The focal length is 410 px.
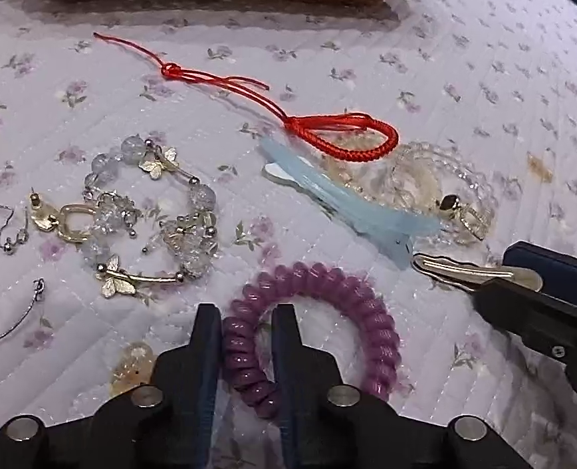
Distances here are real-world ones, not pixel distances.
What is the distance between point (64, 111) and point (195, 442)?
14.3 cm

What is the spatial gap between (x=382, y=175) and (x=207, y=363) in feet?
0.386

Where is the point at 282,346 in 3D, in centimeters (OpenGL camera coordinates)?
(-0.1, -2.8, -10.1)

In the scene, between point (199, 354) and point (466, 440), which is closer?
point (466, 440)

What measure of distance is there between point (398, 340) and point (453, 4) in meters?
0.328

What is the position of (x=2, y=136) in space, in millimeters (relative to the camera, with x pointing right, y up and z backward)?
(-115, 39, -134)

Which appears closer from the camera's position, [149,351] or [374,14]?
[149,351]

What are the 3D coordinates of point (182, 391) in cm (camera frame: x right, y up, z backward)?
(-2.2, -3.4, -8.2)

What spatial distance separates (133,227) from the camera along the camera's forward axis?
0.432 ft

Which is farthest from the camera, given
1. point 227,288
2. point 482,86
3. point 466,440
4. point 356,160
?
point 482,86

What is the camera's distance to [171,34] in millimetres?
196

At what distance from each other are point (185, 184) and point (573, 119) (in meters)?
0.302

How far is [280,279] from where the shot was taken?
13.0 centimetres

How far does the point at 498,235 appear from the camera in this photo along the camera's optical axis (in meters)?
0.173

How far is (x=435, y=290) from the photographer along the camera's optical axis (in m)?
0.145

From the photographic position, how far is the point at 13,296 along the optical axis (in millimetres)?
107

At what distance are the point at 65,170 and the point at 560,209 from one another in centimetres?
24.5

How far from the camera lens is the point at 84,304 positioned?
11.4 centimetres

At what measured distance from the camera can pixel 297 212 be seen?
0.150m

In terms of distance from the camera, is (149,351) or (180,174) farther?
(180,174)

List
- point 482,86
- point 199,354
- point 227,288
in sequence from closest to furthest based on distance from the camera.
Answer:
point 199,354, point 227,288, point 482,86

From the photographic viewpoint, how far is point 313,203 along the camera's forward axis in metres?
0.153

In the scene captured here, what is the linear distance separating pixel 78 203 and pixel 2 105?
6.8 centimetres
